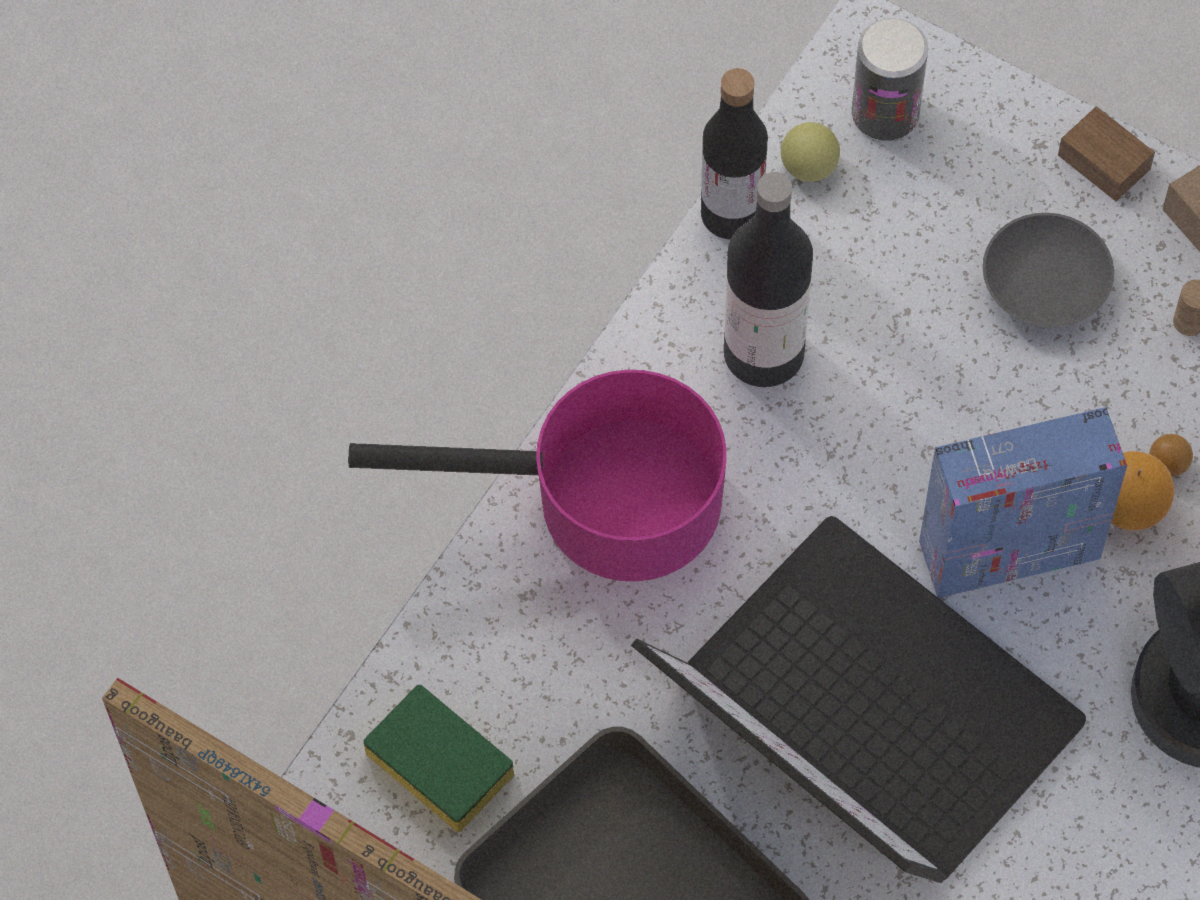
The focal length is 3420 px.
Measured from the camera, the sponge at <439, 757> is 299 cm away.
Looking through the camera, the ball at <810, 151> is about 323 cm away.
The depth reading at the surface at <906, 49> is 320 cm.
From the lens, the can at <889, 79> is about 320 cm away.
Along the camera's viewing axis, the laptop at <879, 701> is 303 cm out.
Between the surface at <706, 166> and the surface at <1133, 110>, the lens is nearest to the surface at <706, 166>.
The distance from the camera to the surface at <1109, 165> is 325 cm.
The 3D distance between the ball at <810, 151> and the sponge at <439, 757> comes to 69 cm.
